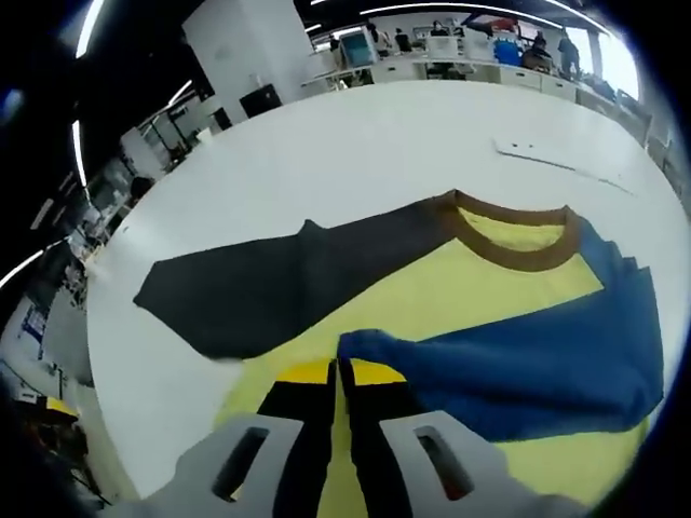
Query: What is the direct line distance between the yellow shirt near [432, 313] and the bench near [324, 140]? Answer in centimetres. Answer in JSON.
Result: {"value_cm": 35.5}
Query: What is the direct line distance between the spot at pixel [382, 348] and the dark sleeve near [254, 291]? Answer in centimetres. Answer in JSON.
Result: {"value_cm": 12.1}
Query: What is the direct line distance between the spot at pixel [370, 384] and the spot at pixel [437, 434]? Answer in centimetres. Answer in JSON.
Result: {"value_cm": 3.7}
Query: What is the direct line distance between the spot at pixel [394, 353] and the spot at pixel [328, 230]? Answer in centimetres. Answer in JSON.
Result: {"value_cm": 12.5}
